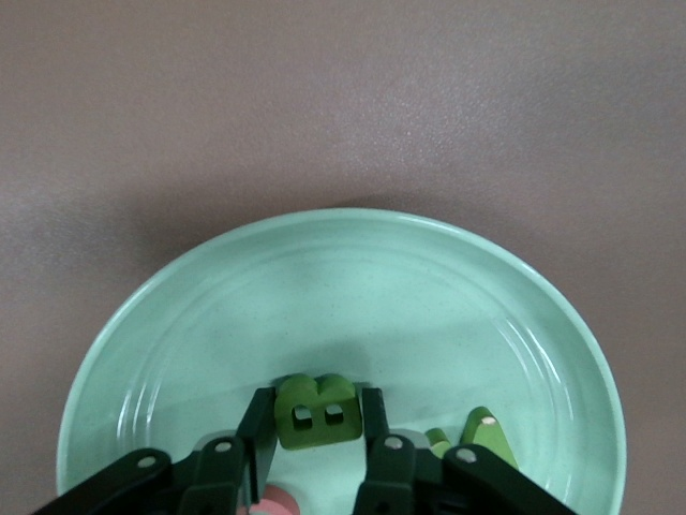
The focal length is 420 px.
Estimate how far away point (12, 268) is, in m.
0.154
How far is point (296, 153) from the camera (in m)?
0.150
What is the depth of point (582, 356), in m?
0.141
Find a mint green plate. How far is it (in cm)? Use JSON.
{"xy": [401, 303], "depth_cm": 15.6}
